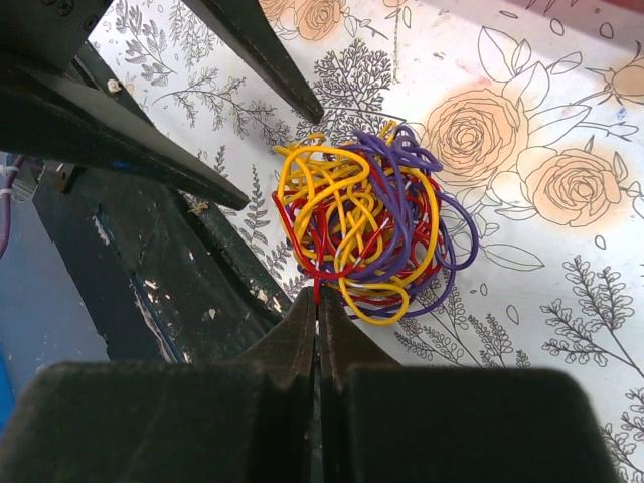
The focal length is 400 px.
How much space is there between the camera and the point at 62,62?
135 mm

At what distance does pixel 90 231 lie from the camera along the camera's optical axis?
0.307 m

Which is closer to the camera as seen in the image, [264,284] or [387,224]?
[387,224]

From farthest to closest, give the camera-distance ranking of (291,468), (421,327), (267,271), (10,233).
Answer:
(10,233)
(267,271)
(421,327)
(291,468)

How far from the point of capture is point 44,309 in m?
0.340

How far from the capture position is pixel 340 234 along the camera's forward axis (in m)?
0.128

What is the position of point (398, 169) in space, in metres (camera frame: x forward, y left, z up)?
(0.122, -0.024, 0.023)

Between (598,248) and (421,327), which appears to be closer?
(598,248)

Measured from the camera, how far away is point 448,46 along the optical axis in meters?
0.162

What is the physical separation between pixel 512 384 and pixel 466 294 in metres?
0.124

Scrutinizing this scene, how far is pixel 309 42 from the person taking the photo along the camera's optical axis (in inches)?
7.95

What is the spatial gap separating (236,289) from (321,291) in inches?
4.04

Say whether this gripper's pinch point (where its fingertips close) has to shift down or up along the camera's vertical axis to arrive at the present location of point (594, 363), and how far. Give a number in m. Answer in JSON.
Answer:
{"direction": "down", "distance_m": 0.019}

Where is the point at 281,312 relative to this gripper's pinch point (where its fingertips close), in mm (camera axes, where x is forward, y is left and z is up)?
(69, 21, -17)

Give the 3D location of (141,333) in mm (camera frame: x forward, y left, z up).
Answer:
(260, 120, -58)

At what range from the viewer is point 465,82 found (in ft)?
0.516

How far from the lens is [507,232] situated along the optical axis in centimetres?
14.5

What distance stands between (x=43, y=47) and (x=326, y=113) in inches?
4.48

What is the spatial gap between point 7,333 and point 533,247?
0.456m

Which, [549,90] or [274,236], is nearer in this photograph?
[549,90]

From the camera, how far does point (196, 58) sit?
25.0 cm

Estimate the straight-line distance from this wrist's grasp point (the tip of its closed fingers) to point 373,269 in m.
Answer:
0.037

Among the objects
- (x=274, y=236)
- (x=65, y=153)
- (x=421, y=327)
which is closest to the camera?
(x=65, y=153)

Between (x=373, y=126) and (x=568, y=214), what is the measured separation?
0.087m

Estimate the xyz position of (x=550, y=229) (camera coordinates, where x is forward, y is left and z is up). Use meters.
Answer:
(0.137, -0.080, 0.006)

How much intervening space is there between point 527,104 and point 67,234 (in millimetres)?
342

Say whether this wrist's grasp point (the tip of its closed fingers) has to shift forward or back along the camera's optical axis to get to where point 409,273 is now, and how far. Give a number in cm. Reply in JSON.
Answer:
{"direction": "back", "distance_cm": 2.3}
